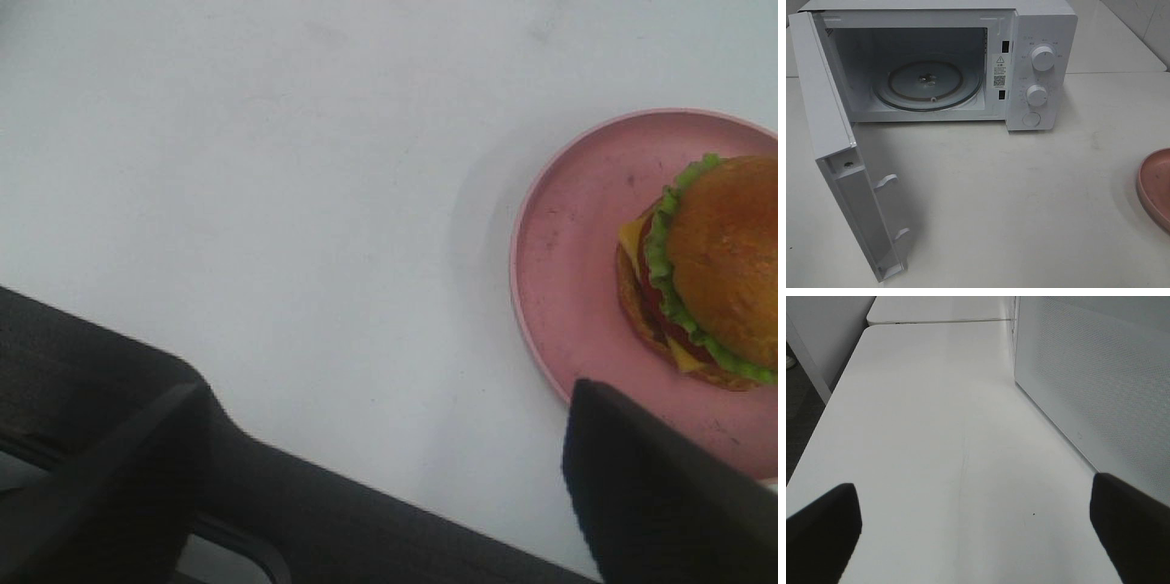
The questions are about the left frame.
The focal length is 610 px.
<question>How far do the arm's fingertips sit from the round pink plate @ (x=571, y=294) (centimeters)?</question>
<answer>25 cm</answer>
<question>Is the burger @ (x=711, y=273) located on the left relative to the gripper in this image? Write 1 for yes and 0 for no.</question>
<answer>0</answer>
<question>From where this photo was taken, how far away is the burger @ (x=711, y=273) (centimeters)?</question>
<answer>27 cm</answer>
